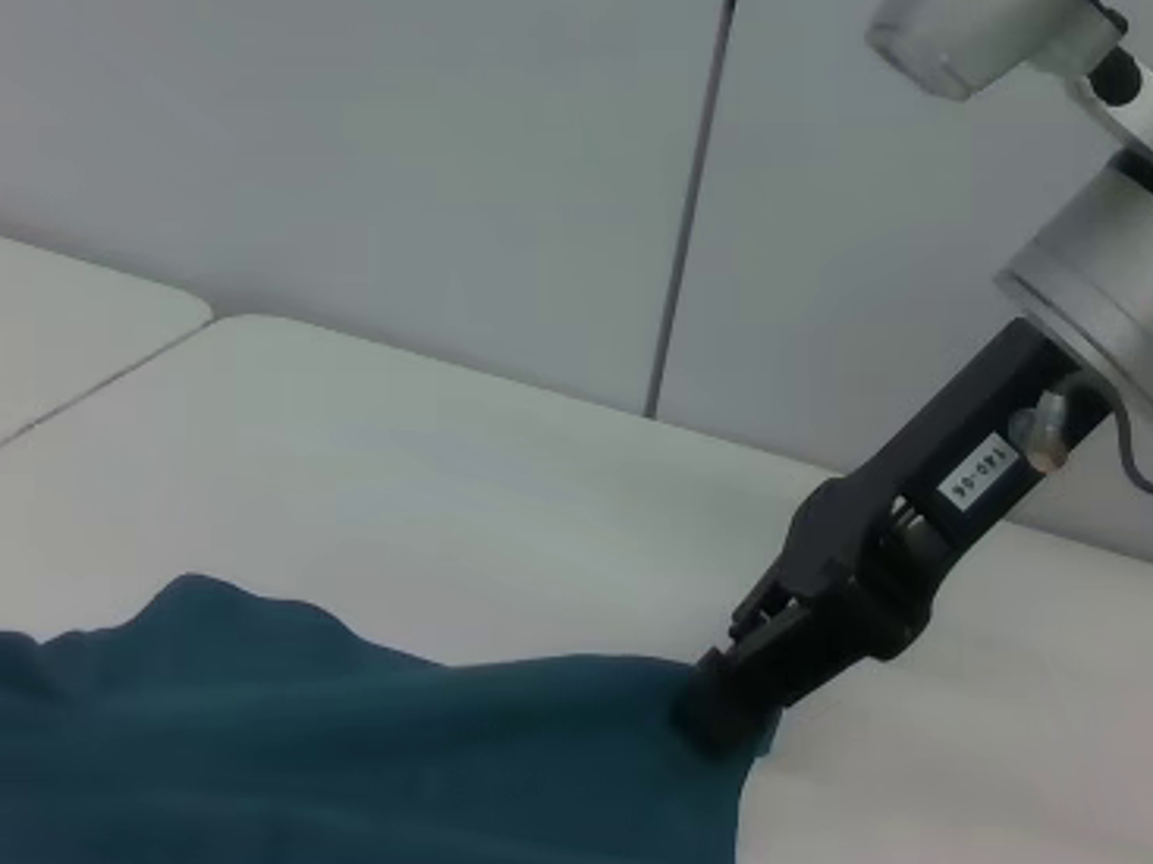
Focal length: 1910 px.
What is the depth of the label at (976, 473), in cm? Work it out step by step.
Real span ≈ 2.0 cm
Opposite edges: (949, 500), (1006, 446)
Span in the image = √((1006 - 949)² + (500 - 446)²) = 79 px
Depth = focal length × real span / span in the image = 1910 × 2.0 / 79 = 48.4 cm
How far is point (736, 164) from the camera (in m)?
0.79
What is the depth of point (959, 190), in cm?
76.0
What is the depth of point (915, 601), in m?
0.51
